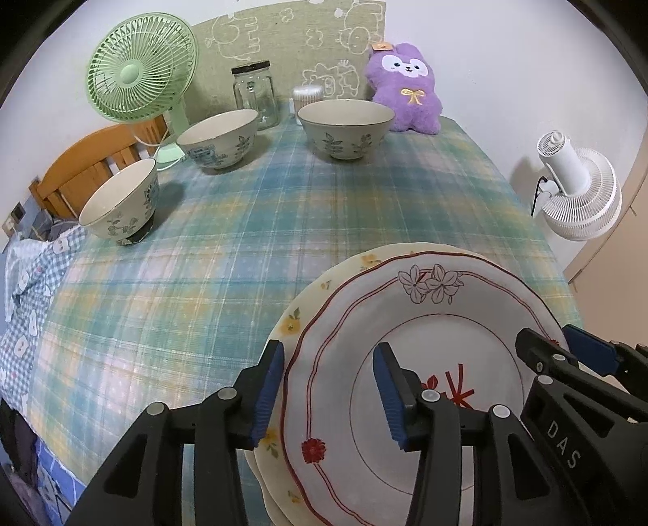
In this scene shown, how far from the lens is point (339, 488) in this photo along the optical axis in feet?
0.277

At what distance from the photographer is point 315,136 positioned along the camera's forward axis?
26.2 centimetres

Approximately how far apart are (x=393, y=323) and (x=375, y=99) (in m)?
0.421

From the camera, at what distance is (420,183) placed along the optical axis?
0.908 ft

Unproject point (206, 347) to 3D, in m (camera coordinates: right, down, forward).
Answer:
(-0.093, 0.051, 0.173)

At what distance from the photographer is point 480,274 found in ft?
0.447

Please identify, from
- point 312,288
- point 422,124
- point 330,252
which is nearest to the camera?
point 312,288

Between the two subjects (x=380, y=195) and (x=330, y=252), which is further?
(x=380, y=195)

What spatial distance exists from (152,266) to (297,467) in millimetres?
241

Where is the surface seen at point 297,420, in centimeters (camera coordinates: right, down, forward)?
(-1.3, 6.4, 10.2)

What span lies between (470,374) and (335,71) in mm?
582

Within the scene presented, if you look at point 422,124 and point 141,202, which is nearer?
point 141,202

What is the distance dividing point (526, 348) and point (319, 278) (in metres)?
0.133

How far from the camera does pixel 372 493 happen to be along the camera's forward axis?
0.087m

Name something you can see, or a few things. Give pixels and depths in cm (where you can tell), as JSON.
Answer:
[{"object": "red-lined plate", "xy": [429, 323], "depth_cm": 14.3}, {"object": "white fan", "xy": [574, 189]}, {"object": "worktop", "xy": [242, 242], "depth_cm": 23.1}, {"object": "purple plush toy", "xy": [405, 93], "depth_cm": 32.5}, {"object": "glass jar", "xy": [254, 94]}, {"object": "small white container", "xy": [307, 94], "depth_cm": 34.2}]

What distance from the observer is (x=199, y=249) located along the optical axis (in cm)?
23.0

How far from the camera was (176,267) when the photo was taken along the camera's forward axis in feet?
0.719

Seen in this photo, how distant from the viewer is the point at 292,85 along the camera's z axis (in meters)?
0.424
